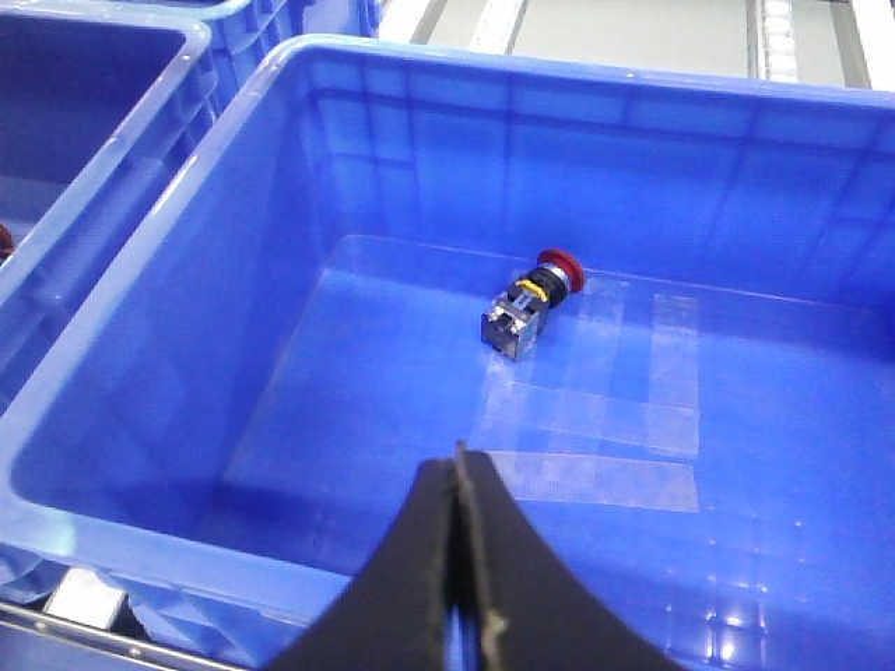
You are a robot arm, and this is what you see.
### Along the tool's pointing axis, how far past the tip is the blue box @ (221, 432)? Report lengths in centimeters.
25.5

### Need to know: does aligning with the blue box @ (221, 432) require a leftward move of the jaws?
Yes

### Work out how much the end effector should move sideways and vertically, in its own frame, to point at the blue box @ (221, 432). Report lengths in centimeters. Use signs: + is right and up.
(-13.4, -13.2)

